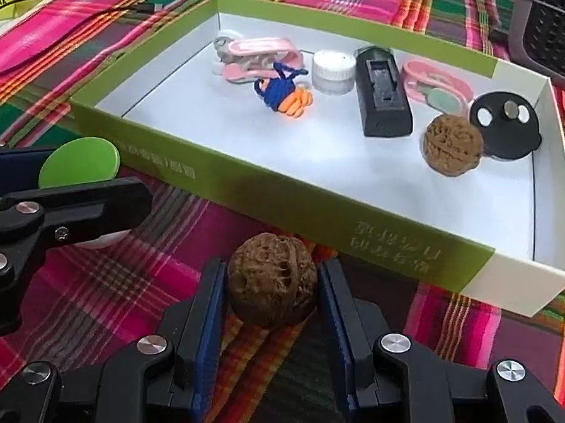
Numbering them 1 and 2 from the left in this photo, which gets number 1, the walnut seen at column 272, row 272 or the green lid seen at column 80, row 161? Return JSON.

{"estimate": "the green lid"}

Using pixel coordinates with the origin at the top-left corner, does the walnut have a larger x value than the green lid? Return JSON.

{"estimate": "yes"}

